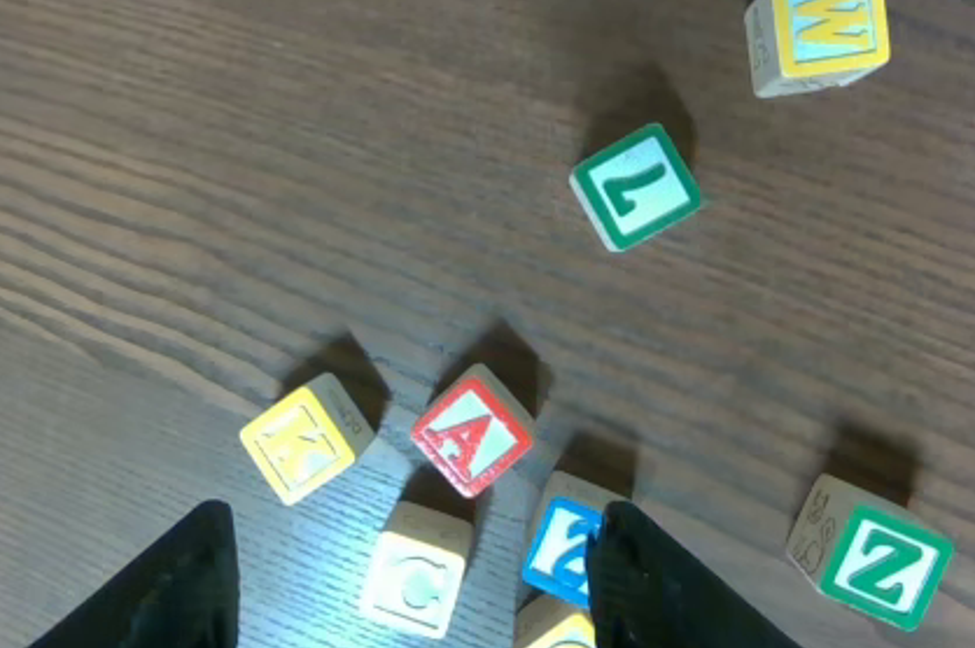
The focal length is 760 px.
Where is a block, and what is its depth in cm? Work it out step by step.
Pixel: (474, 430)
Edges: (436, 468), (513, 397)
Size in the image = sqrt((513 - 436)^2 + (468 - 397)^2) = 105 px
Physical size: about 3.4 cm
Depth = focal length * physical size / size in the image = 760 * 3.4 / 105 = 24.6 cm
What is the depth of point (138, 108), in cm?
28.8
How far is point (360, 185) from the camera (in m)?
0.274
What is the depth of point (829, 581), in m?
0.223
